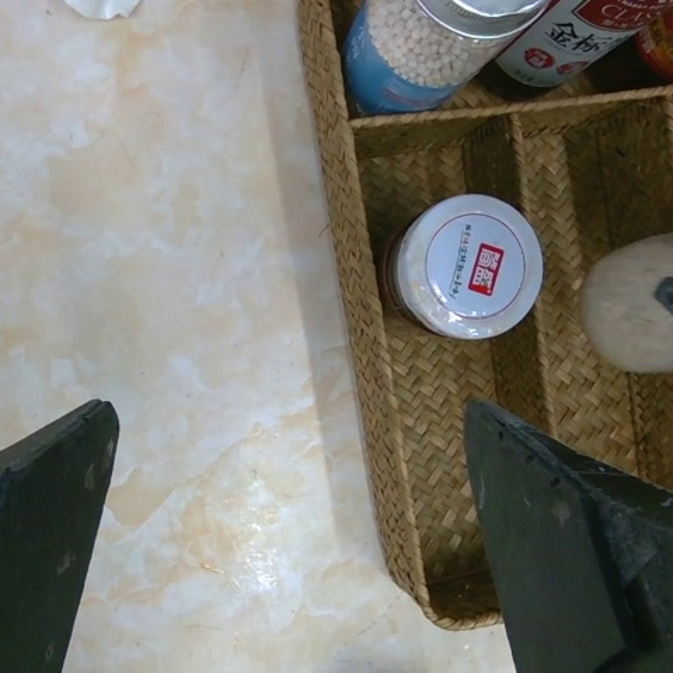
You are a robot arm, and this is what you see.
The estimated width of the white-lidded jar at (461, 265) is sixty-five millimetres.
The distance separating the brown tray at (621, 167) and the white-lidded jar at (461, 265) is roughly one hundred sixty-four millimetres.
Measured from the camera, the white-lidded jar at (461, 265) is two hundred fifty-five millimetres away.
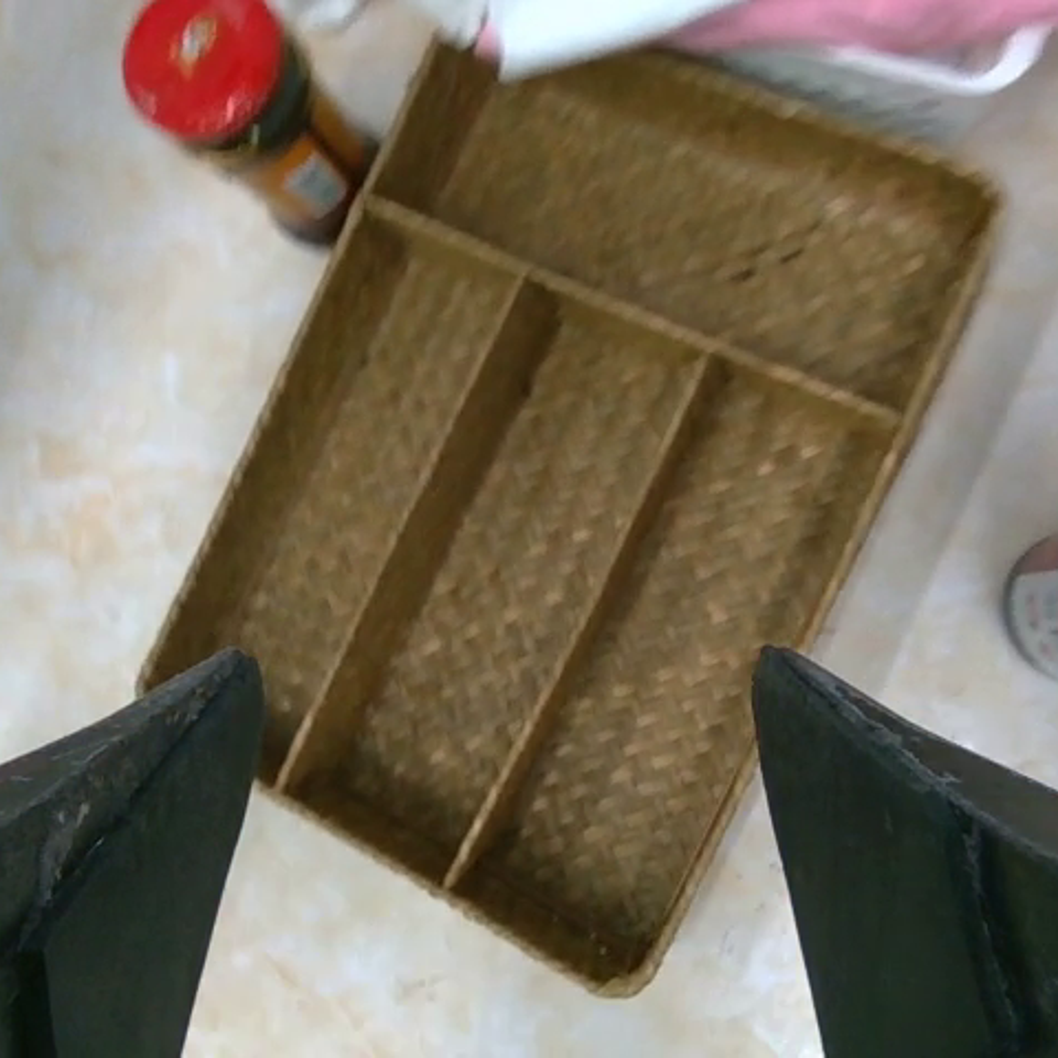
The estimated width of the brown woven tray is two hundred sixty-two millimetres.
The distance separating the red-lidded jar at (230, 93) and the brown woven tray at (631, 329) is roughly one hundred eighty-two millimetres.
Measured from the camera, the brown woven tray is four hundred eleven millimetres away.
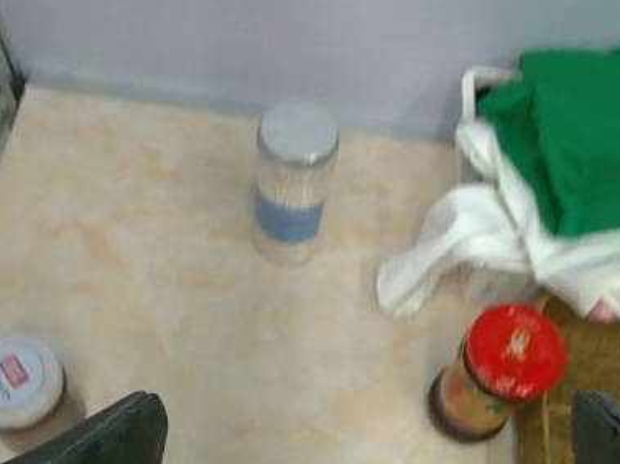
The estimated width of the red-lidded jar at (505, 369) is fifty-four millimetres.
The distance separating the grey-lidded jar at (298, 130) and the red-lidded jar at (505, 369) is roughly two hundred nineteen millimetres.
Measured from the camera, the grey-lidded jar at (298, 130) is five hundred two millimetres away.
